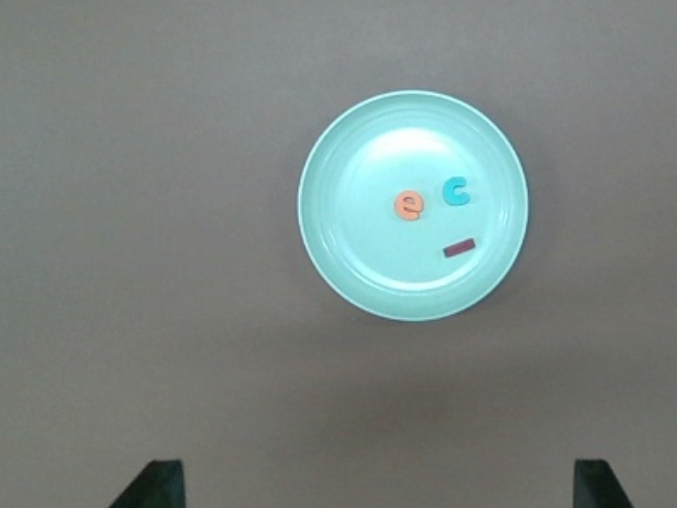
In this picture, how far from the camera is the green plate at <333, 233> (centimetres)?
Roughly 57.8 centimetres.
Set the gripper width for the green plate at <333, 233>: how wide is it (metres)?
Roughly 0.197 metres.
